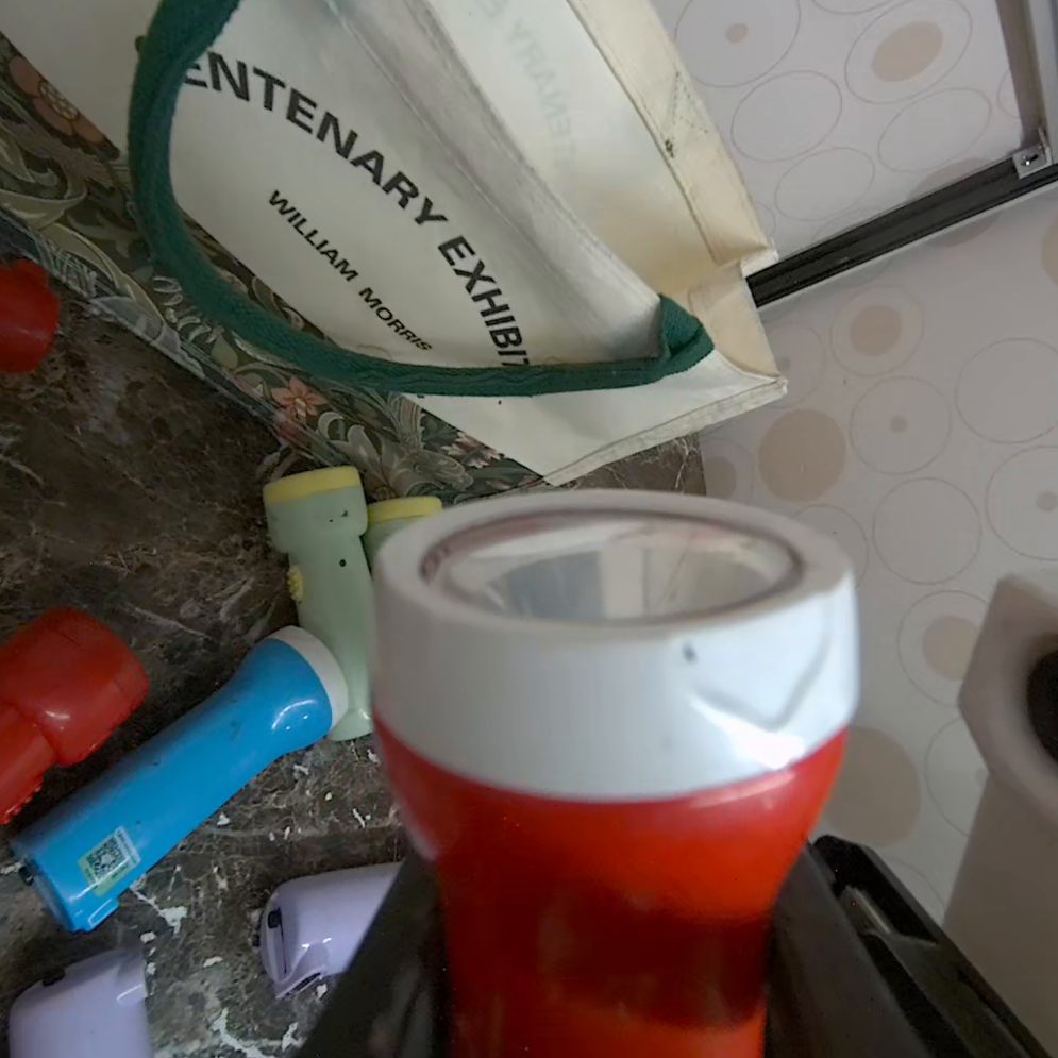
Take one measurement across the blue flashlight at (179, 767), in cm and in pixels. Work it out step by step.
Physical size ≈ 3.5 cm
Edge pixels: (154, 736), (214, 812)
Apparent size = √((214 − 154)² + (812 − 736)²) = 97 px
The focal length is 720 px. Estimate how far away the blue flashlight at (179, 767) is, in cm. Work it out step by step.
Distance = focal length × physical size / apparent size = 720 × 3.5 / 97 = 26.0 cm
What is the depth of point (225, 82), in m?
0.218
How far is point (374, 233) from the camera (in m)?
0.252
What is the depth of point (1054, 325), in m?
0.718
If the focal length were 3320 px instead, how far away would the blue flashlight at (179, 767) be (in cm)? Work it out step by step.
Distance = focal length × physical size / apparent size = 3320 × 3.5 / 97 = 119.8 cm
